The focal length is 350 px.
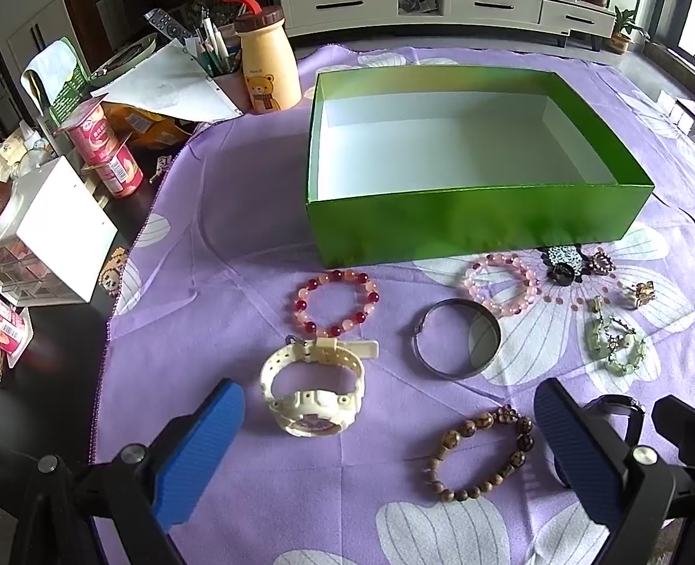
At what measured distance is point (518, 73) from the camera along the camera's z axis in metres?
0.31

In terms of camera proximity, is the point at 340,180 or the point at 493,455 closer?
the point at 493,455

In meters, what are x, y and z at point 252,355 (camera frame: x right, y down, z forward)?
(-0.069, 0.052, 0.245)

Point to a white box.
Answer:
[49, 238]

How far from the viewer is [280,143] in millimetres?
378

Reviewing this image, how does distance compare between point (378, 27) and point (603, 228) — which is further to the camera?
point (378, 27)

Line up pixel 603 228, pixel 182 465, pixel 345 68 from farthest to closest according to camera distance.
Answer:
pixel 345 68, pixel 603 228, pixel 182 465

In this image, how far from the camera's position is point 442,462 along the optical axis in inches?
7.50

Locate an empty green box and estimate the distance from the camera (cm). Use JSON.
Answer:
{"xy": [462, 226], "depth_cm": 23.6}

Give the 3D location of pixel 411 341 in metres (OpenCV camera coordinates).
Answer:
(0.043, 0.041, 0.237)

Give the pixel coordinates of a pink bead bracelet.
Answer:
[503, 283]

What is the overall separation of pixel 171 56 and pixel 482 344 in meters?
0.53

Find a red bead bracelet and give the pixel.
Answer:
[337, 302]

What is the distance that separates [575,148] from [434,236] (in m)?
0.22

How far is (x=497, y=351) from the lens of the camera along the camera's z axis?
0.733 ft

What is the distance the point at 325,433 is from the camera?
0.673ft

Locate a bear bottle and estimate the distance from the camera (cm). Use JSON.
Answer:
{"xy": [267, 60], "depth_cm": 36.1}

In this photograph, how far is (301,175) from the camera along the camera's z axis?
341 millimetres

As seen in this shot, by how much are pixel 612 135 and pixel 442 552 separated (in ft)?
1.18

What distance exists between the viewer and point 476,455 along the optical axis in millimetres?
189

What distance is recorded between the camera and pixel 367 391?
22.3 centimetres

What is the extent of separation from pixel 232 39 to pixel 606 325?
0.59m

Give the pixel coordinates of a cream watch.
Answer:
(311, 387)
